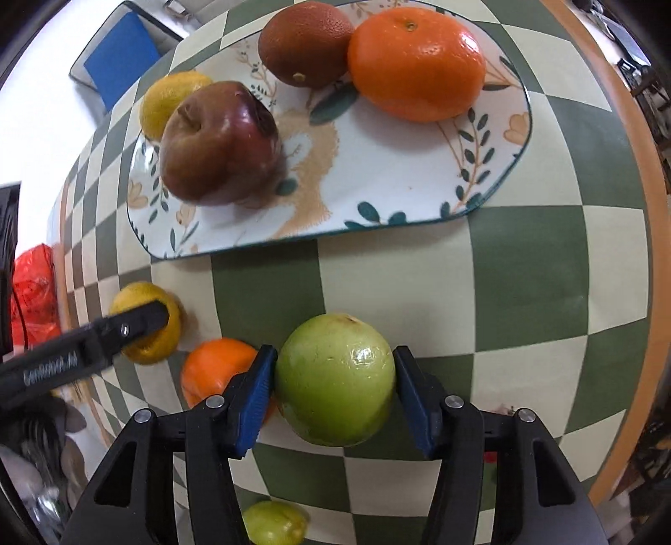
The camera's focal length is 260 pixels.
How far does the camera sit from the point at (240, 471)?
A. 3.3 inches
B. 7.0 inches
B.
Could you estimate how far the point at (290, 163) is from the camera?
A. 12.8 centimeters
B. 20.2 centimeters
A.
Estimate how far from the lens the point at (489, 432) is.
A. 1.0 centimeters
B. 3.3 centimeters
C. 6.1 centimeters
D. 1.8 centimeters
C.
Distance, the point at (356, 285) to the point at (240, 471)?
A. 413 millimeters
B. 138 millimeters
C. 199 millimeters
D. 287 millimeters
C.
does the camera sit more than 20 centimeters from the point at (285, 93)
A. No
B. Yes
A.
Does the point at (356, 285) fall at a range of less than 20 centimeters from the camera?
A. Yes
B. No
A.
